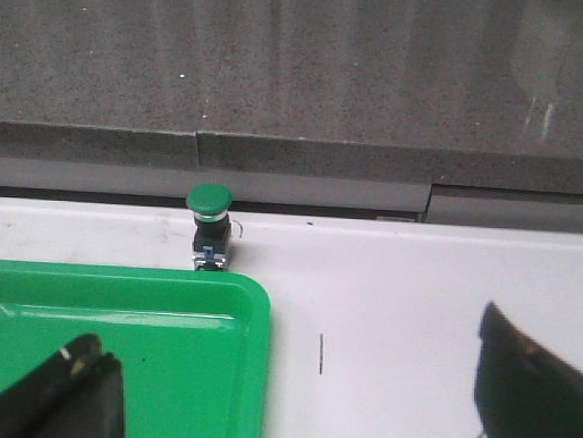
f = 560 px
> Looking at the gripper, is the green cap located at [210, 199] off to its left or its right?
left
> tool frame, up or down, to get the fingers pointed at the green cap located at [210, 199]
down
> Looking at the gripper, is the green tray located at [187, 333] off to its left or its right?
left
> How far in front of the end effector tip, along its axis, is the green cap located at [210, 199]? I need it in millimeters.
345
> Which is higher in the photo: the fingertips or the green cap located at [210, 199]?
the green cap located at [210, 199]
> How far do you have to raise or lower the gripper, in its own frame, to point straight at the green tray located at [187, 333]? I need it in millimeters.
down by 175
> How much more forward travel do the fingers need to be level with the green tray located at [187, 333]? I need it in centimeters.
29
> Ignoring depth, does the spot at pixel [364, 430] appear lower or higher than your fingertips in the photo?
lower
